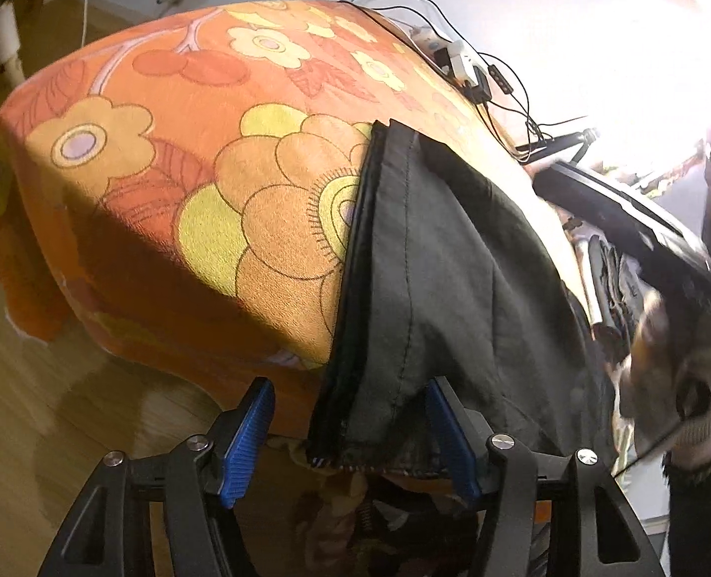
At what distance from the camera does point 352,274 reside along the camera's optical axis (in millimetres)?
123

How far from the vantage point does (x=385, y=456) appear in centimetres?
10.1

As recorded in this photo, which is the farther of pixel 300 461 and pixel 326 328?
pixel 300 461

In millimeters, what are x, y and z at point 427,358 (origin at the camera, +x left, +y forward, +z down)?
(-29, 121, 28)

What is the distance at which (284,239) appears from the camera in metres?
0.115

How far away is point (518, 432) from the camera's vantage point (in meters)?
0.148

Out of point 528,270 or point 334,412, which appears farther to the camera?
point 528,270

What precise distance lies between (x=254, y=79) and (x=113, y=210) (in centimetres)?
11.7

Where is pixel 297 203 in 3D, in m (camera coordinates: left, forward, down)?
(0.024, 0.125, -0.036)

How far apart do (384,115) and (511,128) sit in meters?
0.527

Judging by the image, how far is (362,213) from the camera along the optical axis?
5.46 inches

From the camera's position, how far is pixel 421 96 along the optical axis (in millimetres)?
285

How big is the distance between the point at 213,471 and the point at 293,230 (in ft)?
0.296

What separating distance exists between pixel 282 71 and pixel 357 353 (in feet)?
0.587

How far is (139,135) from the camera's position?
0.091 meters

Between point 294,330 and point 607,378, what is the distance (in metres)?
0.604

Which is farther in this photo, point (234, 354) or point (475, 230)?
point (475, 230)

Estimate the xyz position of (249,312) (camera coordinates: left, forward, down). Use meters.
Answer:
(0.035, 0.098, 0.008)

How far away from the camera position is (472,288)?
160 mm

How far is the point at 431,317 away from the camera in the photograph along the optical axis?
0.419 feet

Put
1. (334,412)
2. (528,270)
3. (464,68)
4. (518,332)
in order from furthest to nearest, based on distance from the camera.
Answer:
(464,68) > (528,270) > (518,332) > (334,412)

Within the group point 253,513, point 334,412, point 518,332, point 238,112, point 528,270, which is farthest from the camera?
point 253,513

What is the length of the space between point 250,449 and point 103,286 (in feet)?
0.290
